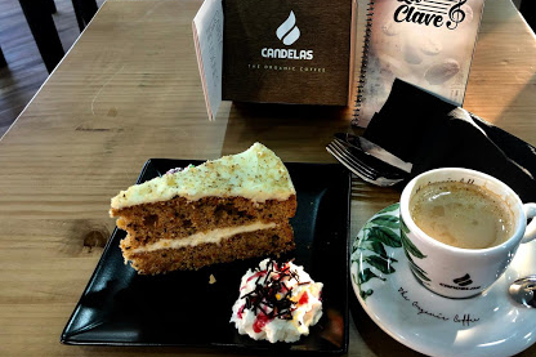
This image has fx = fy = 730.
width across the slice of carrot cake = 7.3 cm.
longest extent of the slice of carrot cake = 13.6 cm.
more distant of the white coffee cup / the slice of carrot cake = The slice of carrot cake.
